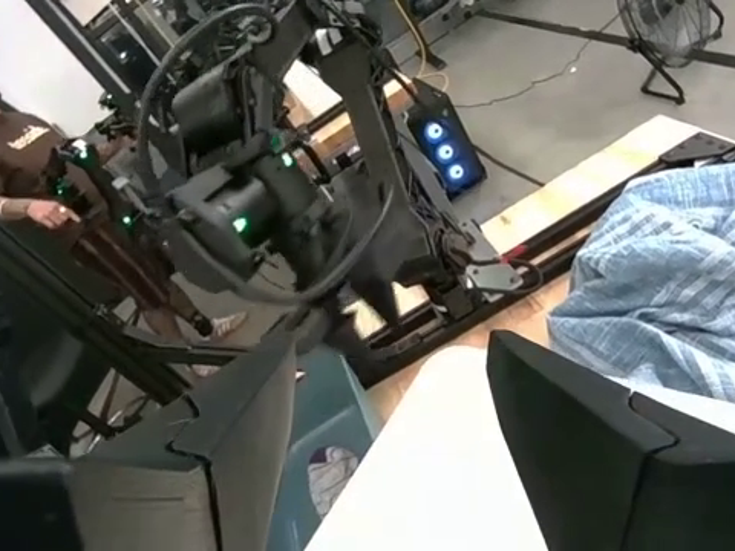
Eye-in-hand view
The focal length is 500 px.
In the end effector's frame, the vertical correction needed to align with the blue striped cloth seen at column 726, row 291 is 0.101 meters down.
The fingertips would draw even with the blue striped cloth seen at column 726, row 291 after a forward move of 0.284 meters.
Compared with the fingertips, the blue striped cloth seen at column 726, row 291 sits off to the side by 0.296 meters right.
